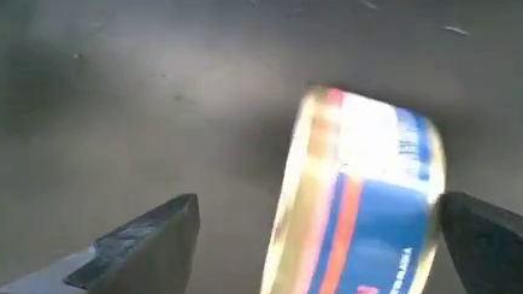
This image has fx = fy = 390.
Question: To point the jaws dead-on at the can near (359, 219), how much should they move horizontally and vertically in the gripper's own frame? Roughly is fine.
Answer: Just 1 cm right and 0 cm down.

